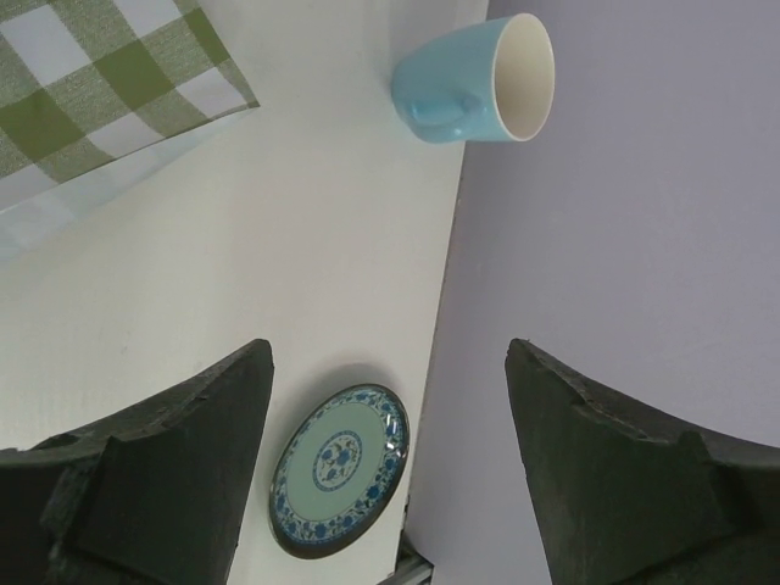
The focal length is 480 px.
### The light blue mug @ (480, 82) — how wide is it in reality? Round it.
The light blue mug @ (480, 82): about 8 centimeters.

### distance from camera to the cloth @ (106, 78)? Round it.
I'd estimate 24 centimeters.

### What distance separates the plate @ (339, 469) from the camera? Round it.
That's 41 centimeters.

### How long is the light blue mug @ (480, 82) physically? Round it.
Approximately 12 centimeters.

